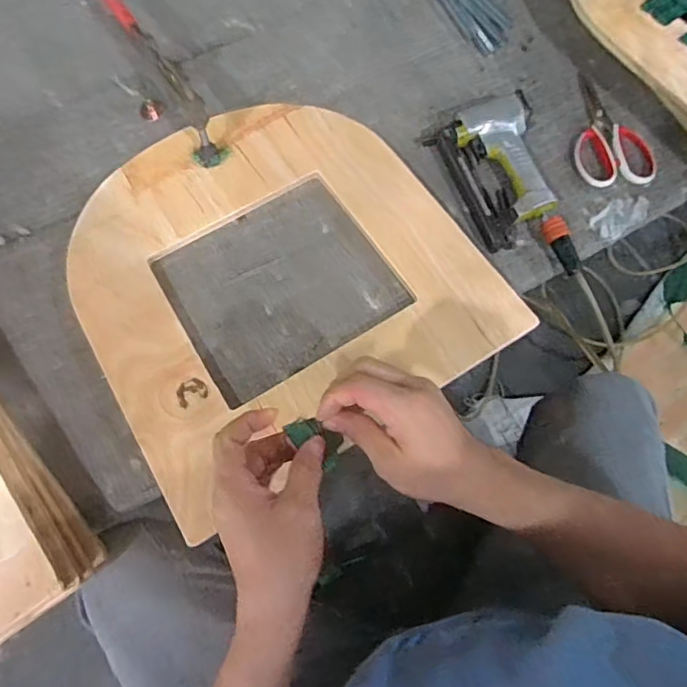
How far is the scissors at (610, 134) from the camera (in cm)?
74.6
